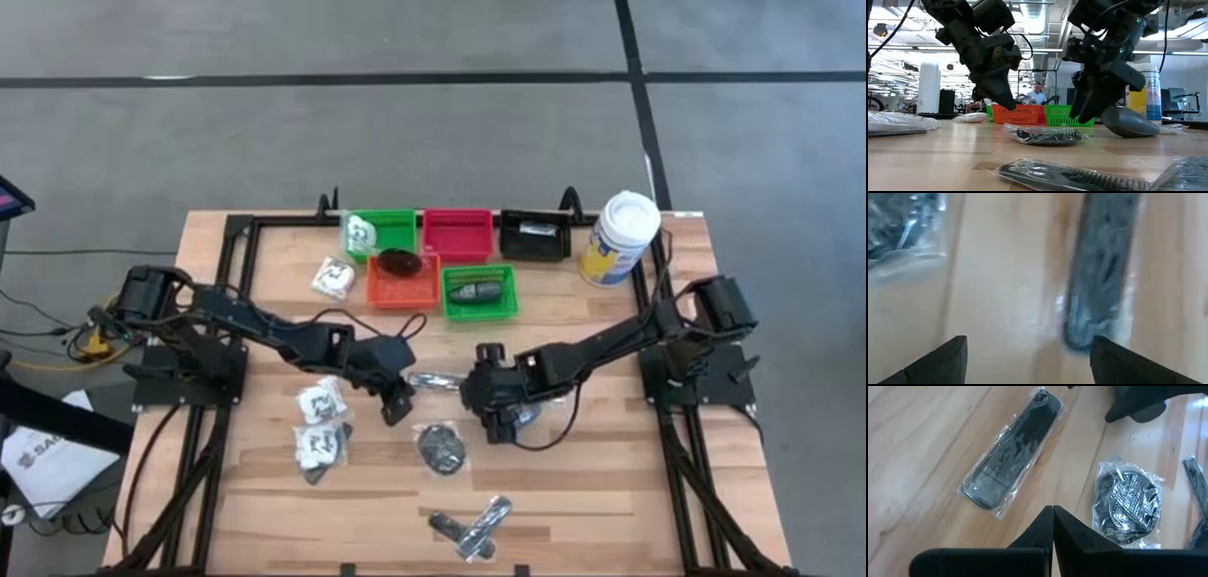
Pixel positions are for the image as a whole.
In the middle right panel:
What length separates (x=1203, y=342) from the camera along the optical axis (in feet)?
0.504

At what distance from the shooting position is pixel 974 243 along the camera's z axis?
13.0cm

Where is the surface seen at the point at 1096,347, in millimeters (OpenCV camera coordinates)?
(21, 22, 103)

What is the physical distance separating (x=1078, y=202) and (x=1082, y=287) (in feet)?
0.148

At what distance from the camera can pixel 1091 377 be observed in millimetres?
134

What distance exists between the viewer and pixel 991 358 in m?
0.123

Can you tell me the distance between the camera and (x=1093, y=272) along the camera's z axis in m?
0.144

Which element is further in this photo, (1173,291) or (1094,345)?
(1173,291)

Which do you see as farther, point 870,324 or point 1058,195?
point 1058,195

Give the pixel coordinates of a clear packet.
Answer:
[1104, 248]

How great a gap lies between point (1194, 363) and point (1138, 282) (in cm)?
5.1

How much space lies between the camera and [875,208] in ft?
0.373

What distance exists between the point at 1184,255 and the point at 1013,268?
96 millimetres

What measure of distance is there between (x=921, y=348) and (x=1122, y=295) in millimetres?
102

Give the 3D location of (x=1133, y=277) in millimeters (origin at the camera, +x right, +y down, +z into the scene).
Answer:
(49, -6, 150)

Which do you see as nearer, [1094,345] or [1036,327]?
[1094,345]

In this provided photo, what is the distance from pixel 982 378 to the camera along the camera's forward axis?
120 millimetres

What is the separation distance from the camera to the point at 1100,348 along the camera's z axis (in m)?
0.099
